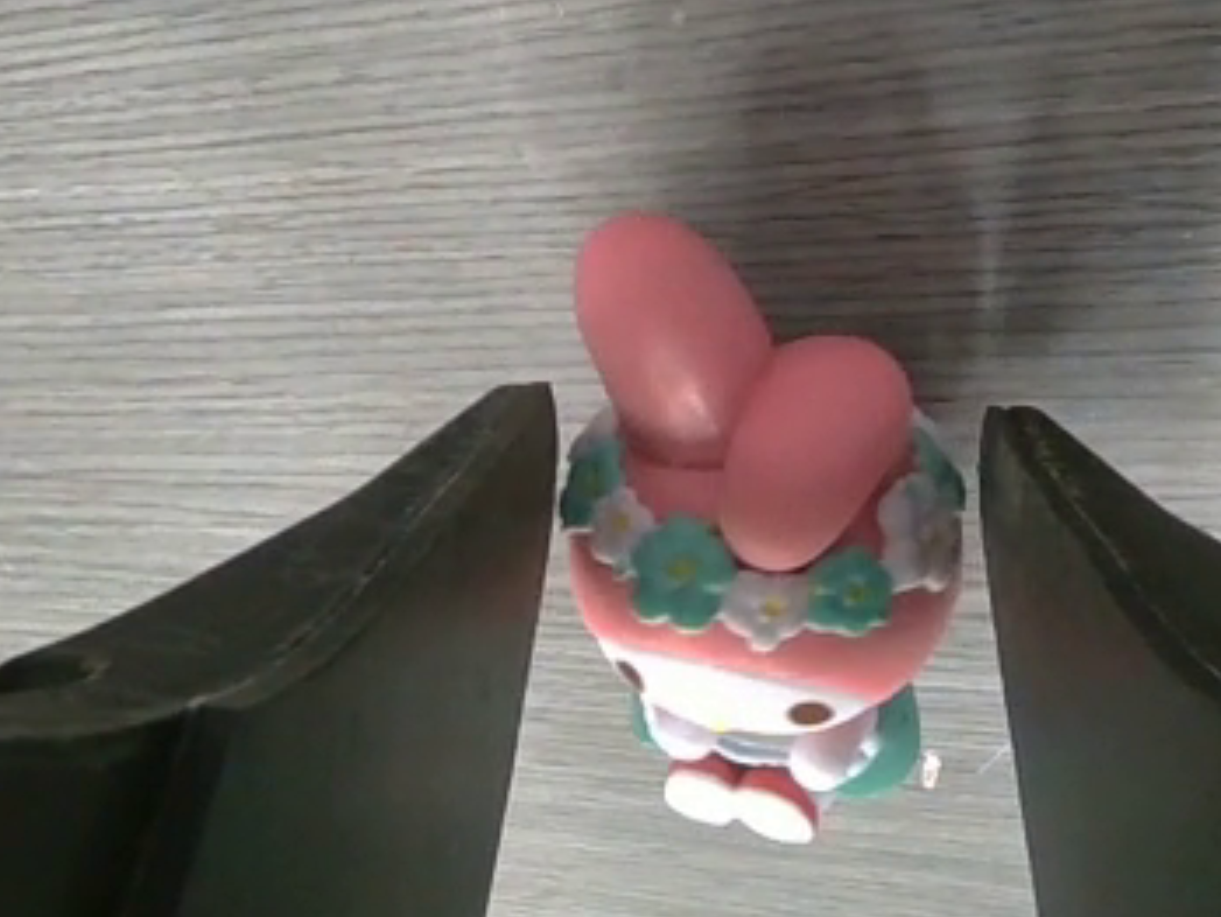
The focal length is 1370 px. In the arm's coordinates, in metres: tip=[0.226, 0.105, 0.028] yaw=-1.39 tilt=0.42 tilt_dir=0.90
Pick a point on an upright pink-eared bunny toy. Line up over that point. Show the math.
Upright pink-eared bunny toy: at (729, 435)
Spot straight below the gripper: (760, 422)
Offset right in the image: about 0.002 m
Offset up in the image: about 0.013 m
Image right, in the arm's axes = (cos(yaw), sin(yaw)) = (cos(-1.39), sin(-1.39)) = (0.180, -0.984)
Image up, in the arm's axes = (-sin(yaw), cos(yaw)) = (0.984, 0.180)
Move = offset right * image right + offset up * image up = 0.002 * (0.180, -0.984) + 0.013 * (0.984, 0.180) = (0.013, 0.000) m
Goal = tip + move = (0.226, 0.105) + (0.013, 0.000) = (0.239, 0.105) m
Distance to move = sqrt(0.013^2 + 0.000^2) = 0.013 m
Lined up before moving (within 0.02 m)? 0.013 < 0.02, so yes
